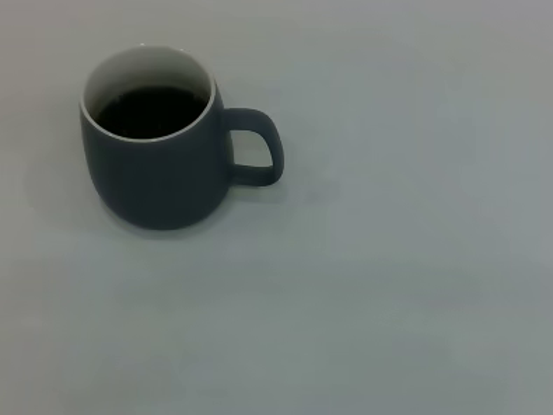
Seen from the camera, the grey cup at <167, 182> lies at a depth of 53.4 cm.
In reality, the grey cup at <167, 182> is 9.8 cm wide.
